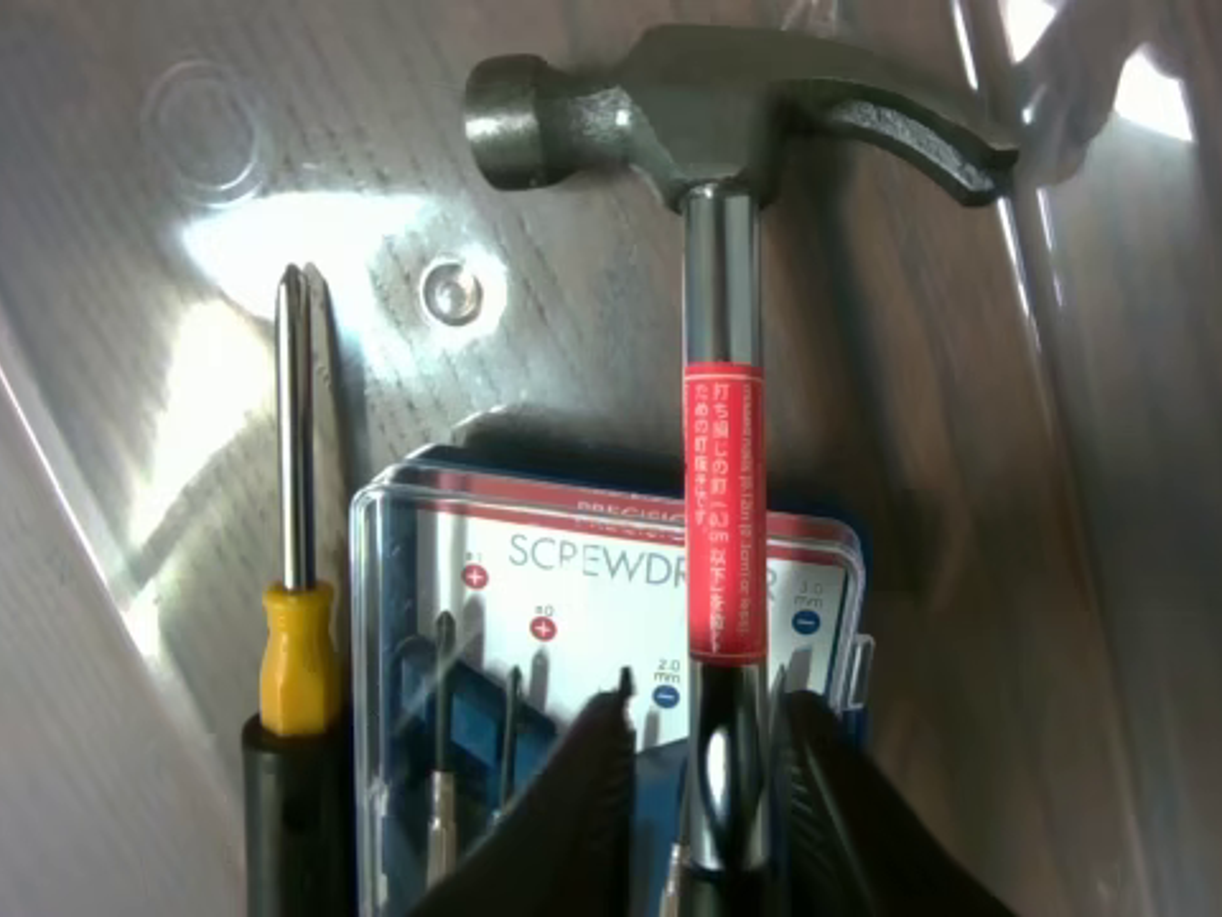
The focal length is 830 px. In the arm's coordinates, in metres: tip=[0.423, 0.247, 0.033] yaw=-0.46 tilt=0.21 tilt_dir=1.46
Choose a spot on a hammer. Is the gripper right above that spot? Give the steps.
Hammer: at (691, 115)
Spot straight below the gripper: (700, 758)
Gap right in the picture ≈ -0.002 m
Gap up in the picture ≈ 0.072 m
Picture right, in the arm's axes = (cos(yaw), sin(yaw)) = (cos(-0.46), sin(-0.46)) = (0.896, -0.444)
Picture up, in the arm's axes = (-sin(yaw), cos(yaw)) = (0.444, 0.896)
Move = gap right × picture right + gap up × picture up = -0.002 × (0.896, -0.444) + 0.072 × (0.444, 0.896) = (0.030, 0.065) m
New position = tip + move = (0.423, 0.247) + (0.030, 0.065) = (0.453, 0.312) m
Length of the move = √(0.030² + 0.065²) = 0.072 m
Lined up (within 0.02 m)? 0.072 ≥ 0.02, so no
